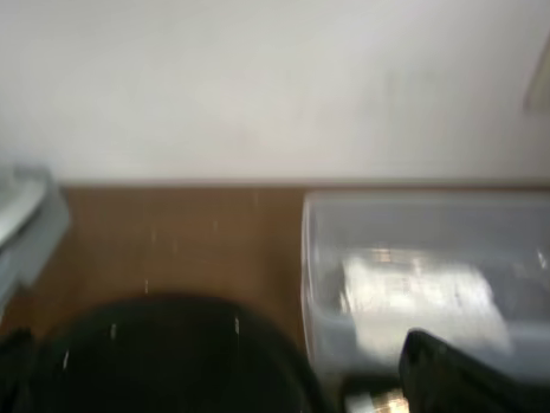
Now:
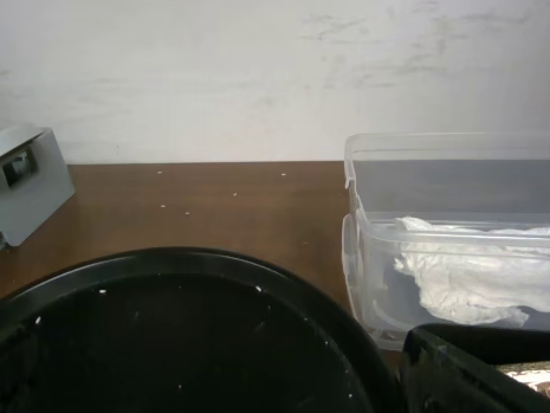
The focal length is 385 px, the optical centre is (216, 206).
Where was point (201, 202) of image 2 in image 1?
[186, 233]
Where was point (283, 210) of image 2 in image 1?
[256, 241]
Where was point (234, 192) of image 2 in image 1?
[214, 221]
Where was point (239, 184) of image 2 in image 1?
[218, 211]
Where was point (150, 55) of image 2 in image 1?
[133, 95]
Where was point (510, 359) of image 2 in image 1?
hidden
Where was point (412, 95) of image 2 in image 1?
[365, 133]
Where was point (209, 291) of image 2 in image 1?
[199, 329]
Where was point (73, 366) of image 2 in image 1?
[100, 401]
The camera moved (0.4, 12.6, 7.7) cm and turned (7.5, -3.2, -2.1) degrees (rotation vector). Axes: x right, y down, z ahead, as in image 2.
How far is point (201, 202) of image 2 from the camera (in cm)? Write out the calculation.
In image 1: (186, 233)
Lens distortion: small
With the camera's turn undone = (186, 233) rotated by (-7.5, 3.2, 2.1) degrees = (205, 284)
Parallax in y = 284 − 202 = 82 px
Pixels from centre = 284 − 206 = 78 px
Depth = (focal length × move down − pixels from centre × move ahead) / parallax = (385 × 12.6 − 78 × 7.7) / 82 = (4851 − 600.6) / 82 = 4250.4 / 82 = 51.8 cm
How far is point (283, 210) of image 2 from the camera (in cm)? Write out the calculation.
In image 1: (256, 241)
Lens distortion: small
With the camera's turn undone = (256, 241) rotated by (-7.5, 3.2, 2.1) degrees = (277, 295)
Parallax in y = 295 − 210 = 85 px
Pixels from centre = 295 − 206 = 89 px
Depth = (focal length × move down − pixels from centre × move ahead) / parallax = (385 × 12.6 − 89 × 7.7) / 85 = (4851 − 685.3) / 85 = 4165.7 / 85 = 49.0 cm
